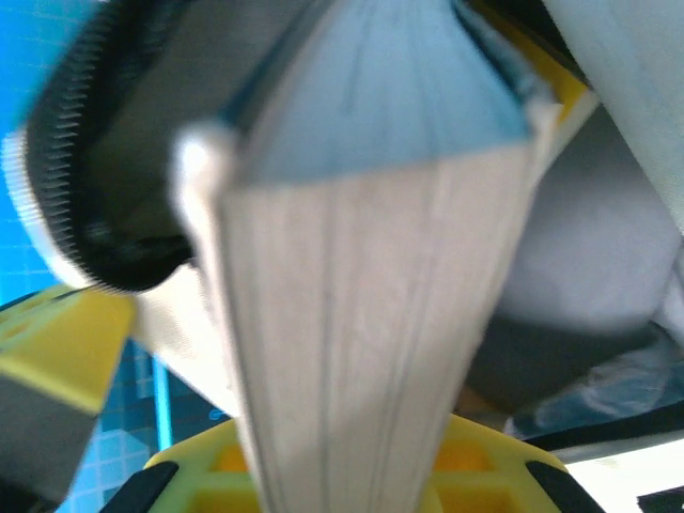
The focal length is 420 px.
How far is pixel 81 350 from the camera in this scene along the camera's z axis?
13.1cm

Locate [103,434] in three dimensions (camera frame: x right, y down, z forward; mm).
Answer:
(-362, 262, 624)

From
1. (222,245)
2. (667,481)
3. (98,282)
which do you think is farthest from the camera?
(667,481)

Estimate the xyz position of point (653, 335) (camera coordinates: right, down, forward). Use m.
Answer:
(0.147, 0.035, 0.197)

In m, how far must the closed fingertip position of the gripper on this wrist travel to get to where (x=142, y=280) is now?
0.068

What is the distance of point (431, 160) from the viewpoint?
5.2 cm

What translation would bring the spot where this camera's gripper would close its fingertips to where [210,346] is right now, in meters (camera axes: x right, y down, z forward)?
(-0.050, -0.003, 0.059)

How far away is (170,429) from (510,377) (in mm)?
586

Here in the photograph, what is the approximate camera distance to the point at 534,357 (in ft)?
0.841

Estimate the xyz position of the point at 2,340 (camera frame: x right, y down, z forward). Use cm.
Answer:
(-10.5, 2.5, 12.8)

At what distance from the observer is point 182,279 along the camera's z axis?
0.143 meters

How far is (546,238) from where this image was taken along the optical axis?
0.720ft

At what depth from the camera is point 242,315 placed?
0.165 ft

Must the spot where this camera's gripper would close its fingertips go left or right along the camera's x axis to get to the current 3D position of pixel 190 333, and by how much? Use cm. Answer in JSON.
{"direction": "left", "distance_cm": 5.7}

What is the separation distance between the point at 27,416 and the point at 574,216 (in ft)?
0.763

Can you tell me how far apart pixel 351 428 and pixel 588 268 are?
0.196 metres

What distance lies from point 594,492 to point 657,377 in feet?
0.353

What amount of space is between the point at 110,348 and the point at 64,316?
1.7 centimetres

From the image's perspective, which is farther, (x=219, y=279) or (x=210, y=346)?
(x=210, y=346)

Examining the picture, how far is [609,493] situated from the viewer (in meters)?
0.233

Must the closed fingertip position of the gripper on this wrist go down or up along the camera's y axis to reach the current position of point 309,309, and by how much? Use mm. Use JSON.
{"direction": "up", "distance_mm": 29}

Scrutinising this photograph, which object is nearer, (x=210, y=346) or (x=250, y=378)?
(x=250, y=378)

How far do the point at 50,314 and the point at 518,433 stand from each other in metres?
0.201

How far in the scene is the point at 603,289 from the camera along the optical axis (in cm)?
20.7

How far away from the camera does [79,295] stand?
0.137 metres

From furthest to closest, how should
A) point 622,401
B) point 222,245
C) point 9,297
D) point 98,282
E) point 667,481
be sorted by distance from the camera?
point 9,297 → point 667,481 → point 622,401 → point 98,282 → point 222,245
